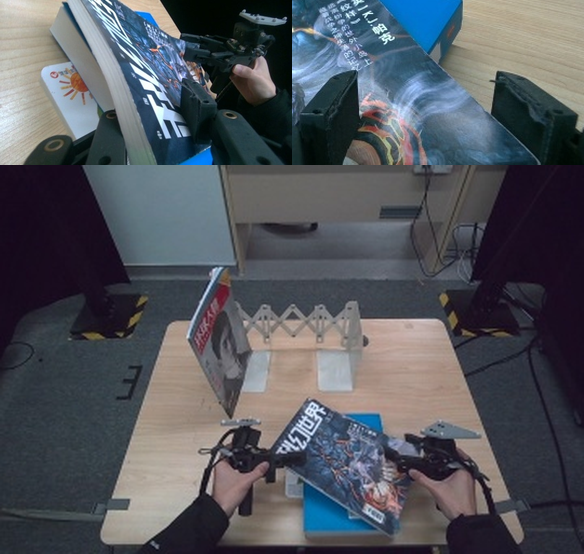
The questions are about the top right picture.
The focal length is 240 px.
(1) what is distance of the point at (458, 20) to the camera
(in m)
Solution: 0.16 m
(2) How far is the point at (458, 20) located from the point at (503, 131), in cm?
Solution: 10 cm
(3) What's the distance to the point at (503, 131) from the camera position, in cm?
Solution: 9 cm
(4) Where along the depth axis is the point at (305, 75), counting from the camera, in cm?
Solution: 10 cm
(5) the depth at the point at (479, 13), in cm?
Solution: 21 cm
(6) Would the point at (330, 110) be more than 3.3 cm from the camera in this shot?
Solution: yes
